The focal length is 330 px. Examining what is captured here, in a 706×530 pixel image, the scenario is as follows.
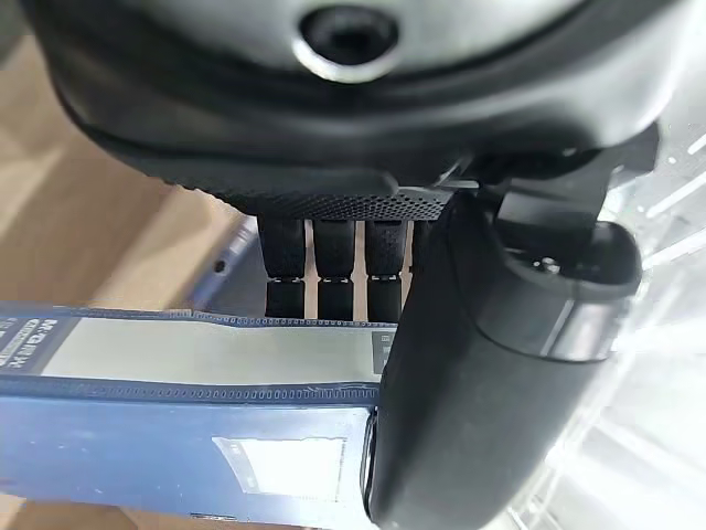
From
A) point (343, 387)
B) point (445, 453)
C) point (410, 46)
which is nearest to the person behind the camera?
point (410, 46)

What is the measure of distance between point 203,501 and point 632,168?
0.173m

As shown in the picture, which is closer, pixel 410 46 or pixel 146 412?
pixel 410 46

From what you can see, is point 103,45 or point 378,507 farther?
point 378,507

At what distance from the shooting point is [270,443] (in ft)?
0.355

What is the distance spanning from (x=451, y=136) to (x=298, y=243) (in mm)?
97

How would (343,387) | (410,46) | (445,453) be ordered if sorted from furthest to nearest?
(343,387) > (445,453) > (410,46)

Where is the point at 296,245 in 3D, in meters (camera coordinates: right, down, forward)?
(-0.030, -0.014, 0.138)

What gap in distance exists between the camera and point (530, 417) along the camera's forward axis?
0.215 feet

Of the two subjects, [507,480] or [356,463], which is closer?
[507,480]

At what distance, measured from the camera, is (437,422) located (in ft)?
0.238

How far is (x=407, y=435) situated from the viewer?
7.9 centimetres

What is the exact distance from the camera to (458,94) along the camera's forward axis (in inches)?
1.84

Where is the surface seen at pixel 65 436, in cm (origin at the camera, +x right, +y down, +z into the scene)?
(-10.3, 5.4, 11.4)

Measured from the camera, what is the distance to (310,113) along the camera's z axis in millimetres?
50

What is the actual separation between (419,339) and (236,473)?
0.310 feet

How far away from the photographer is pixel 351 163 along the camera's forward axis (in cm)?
5.5

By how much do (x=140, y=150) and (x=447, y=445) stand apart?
0.269 ft

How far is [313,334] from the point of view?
0.391ft

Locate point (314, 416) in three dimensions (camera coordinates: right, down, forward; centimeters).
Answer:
(-1.6, 4.1, 10.0)

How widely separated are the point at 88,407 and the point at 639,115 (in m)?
0.152

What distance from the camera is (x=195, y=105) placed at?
0.165ft

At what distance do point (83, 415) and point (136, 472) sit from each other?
3.4cm
